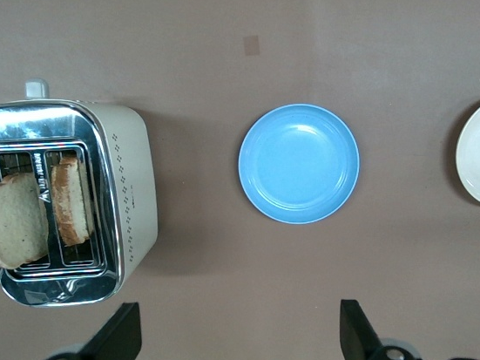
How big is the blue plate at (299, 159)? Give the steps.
Real size ~ 19.7 cm
Edges: (239, 163), (359, 163)
Size in the image = 359 - 239 = 120 px
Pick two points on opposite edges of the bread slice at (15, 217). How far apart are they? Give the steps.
Real size ~ 10.4 cm
Edges: (15, 174), (15, 268)
Size in the image = 268 - 174 = 94 px
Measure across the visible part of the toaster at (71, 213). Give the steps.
Real size ~ 24.3 cm
Edges: (60, 99), (80, 303)
Size in the image = sqrt((80 - 60)**2 + (303 - 99)**2) = 205 px
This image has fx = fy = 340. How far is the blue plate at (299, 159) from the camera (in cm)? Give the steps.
Distance from the camera = focal length * real size / size in the image = 340 * 19.7 / 120 = 55.8 cm
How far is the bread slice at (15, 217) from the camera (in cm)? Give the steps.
Distance from the camera = focal length * real size / size in the image = 340 * 10.4 / 94 = 37.6 cm
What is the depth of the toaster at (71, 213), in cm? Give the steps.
Distance from the camera = focal length * real size / size in the image = 340 * 24.3 / 205 = 40.3 cm
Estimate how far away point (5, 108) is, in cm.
36.5
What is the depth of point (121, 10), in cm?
51.6
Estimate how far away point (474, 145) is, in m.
0.564
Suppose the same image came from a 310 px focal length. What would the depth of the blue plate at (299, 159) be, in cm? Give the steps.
Distance from the camera = focal length * real size / size in the image = 310 * 19.7 / 120 = 50.9 cm
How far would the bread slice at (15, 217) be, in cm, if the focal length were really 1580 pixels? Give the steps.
Distance from the camera = focal length * real size / size in the image = 1580 * 10.4 / 94 = 174.8 cm
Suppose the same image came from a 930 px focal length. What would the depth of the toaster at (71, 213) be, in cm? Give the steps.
Distance from the camera = focal length * real size / size in the image = 930 * 24.3 / 205 = 110.2 cm
